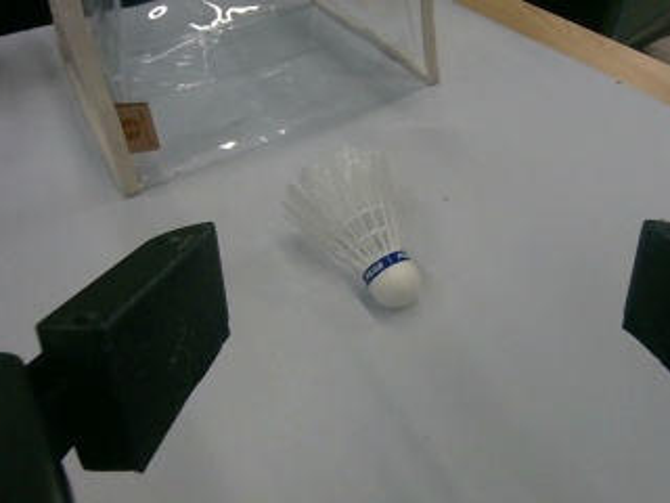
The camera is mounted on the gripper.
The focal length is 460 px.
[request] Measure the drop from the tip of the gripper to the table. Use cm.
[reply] 11.0
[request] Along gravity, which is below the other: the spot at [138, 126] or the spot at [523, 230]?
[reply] spot at [523, 230]
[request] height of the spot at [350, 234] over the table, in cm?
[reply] 2.9
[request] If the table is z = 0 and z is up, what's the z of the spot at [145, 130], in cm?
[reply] 3.9
